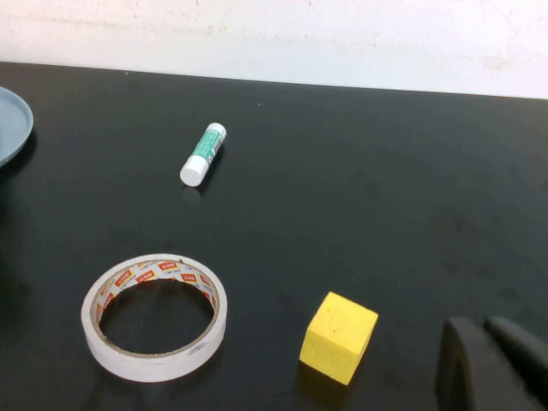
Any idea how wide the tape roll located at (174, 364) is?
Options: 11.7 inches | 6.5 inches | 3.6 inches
3.6 inches
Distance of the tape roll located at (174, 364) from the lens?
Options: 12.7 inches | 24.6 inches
12.7 inches
